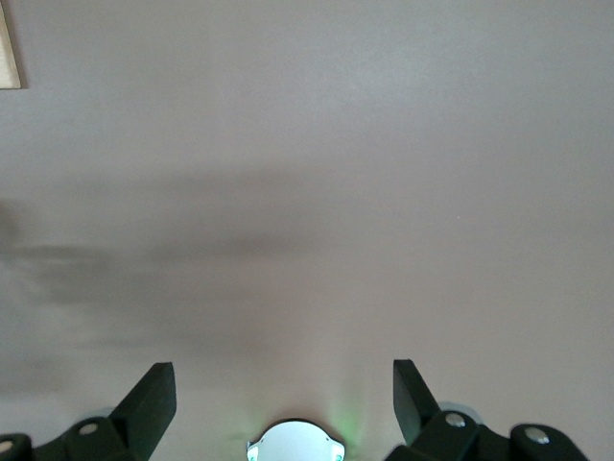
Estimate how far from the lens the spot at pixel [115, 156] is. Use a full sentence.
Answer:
The camera sees the spot at pixel [115, 156] at a depth of 56.0 cm.
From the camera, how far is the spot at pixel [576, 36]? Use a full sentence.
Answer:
The spot at pixel [576, 36] sits 50.4 cm from the camera.
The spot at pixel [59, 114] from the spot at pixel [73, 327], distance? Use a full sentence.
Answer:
The Euclidean distance from the spot at pixel [59, 114] to the spot at pixel [73, 327] measures 36.2 cm.
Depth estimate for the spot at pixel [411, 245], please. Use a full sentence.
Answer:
The distance from the camera to the spot at pixel [411, 245] comes out to 59.8 cm.
